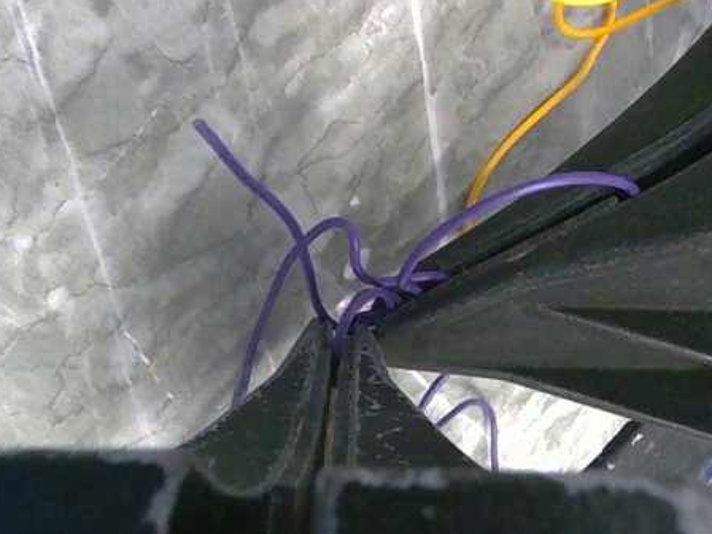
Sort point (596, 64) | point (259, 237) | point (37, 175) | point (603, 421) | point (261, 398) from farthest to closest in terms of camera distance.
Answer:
point (603, 421)
point (596, 64)
point (259, 237)
point (37, 175)
point (261, 398)

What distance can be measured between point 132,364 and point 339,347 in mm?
46

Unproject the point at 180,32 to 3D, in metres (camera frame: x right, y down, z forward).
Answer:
(-0.032, -0.043, 0.124)

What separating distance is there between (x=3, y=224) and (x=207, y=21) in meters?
0.051

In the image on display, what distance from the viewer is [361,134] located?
15.1cm

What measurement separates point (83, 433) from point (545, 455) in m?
0.151

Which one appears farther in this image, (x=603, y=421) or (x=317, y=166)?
(x=603, y=421)

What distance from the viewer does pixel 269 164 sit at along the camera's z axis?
142 mm

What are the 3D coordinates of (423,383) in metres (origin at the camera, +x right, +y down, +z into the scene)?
(0.019, 0.032, 0.187)

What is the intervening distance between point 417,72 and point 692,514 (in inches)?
5.22

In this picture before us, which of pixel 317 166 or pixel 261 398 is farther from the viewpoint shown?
pixel 317 166

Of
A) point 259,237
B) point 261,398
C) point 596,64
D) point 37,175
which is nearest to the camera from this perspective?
point 261,398

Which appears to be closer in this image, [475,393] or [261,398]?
[261,398]

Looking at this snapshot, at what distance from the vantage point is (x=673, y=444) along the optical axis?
0.877ft

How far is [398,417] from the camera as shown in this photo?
92 millimetres

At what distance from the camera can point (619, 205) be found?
4.50 inches

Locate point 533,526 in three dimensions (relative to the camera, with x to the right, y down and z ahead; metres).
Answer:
(0.008, 0.012, 0.032)

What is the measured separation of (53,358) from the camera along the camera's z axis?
0.435 ft

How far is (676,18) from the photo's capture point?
0.191 meters

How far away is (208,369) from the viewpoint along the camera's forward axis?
151 mm

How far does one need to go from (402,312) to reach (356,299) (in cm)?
1.2

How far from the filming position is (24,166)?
119 mm

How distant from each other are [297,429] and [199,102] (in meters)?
0.071
